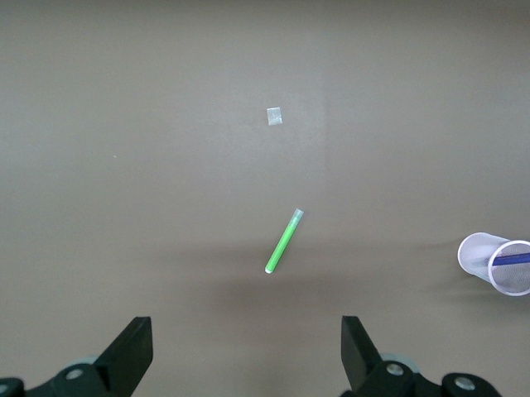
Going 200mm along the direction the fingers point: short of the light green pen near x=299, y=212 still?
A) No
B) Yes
B) Yes
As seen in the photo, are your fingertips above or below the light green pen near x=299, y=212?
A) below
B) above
A) below
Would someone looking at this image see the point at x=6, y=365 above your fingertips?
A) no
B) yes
A) no
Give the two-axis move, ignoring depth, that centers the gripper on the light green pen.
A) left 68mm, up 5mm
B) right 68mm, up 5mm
B) right 68mm, up 5mm
